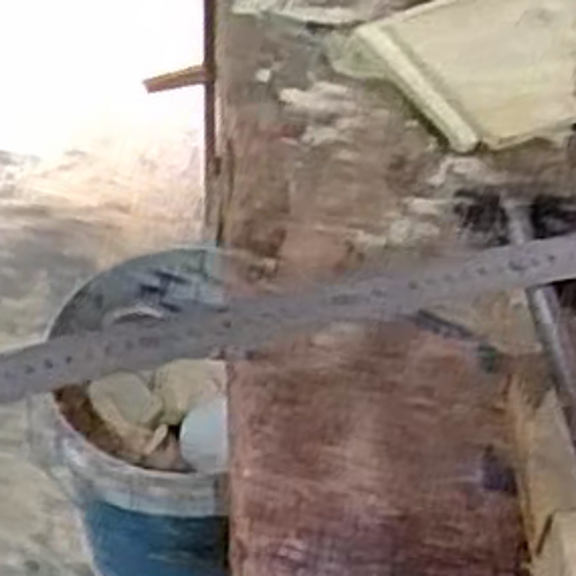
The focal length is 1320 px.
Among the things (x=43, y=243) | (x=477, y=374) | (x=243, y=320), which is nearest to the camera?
(x=243, y=320)

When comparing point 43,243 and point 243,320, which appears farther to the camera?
point 43,243

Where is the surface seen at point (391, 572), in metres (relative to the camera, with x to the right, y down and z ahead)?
(0.049, 0.134, 0.621)

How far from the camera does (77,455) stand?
1.186m

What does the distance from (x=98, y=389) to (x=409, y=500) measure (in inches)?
27.69

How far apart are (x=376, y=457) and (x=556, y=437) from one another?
10.8 centimetres

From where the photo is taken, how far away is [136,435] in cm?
129.5

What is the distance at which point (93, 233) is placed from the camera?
5.558ft

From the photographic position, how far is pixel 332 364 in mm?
697

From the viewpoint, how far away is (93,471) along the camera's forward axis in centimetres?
118.3

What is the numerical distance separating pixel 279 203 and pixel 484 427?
0.192 metres

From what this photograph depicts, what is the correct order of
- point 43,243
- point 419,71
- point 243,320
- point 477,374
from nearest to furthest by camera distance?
point 243,320, point 477,374, point 419,71, point 43,243

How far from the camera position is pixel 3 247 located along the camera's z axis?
170.2cm

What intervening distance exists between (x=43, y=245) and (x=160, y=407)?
1.603 ft

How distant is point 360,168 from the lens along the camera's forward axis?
0.793m

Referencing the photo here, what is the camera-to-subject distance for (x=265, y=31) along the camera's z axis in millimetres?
859

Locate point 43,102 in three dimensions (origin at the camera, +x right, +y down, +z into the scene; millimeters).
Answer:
(-345, -262, 1865)

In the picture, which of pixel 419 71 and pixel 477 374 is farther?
pixel 419 71

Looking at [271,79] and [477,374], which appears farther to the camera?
[271,79]

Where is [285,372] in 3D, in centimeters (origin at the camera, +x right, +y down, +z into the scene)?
(-0.1, 4.4, 69.2)

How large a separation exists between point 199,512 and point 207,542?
0.064 m

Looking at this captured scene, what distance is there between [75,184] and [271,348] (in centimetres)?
112.2

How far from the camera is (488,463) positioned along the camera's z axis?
65.6 cm
